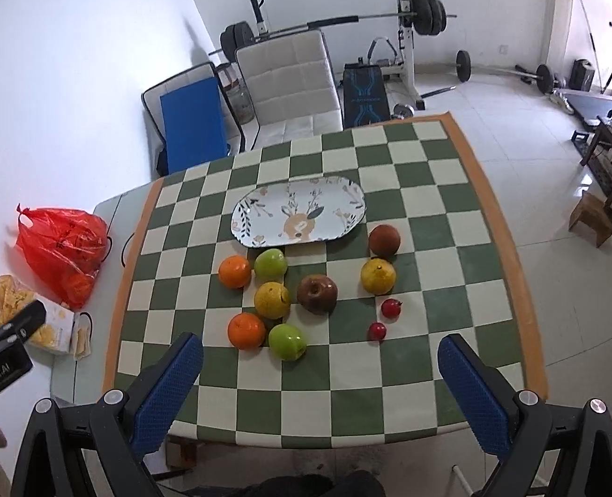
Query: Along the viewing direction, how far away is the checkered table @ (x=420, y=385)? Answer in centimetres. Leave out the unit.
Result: 36.6
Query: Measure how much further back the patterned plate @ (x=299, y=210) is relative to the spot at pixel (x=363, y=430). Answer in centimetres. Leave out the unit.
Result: 22.0
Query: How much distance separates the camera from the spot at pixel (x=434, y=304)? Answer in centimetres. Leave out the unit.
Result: 42.3
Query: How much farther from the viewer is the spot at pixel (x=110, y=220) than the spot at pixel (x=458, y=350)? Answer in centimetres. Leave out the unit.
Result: 67.1
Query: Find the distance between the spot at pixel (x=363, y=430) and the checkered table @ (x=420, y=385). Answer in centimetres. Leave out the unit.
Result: 10.6
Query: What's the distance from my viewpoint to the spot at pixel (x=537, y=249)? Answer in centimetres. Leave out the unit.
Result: 107.3
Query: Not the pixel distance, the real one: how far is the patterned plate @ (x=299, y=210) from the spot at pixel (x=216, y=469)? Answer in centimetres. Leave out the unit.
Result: 110.9
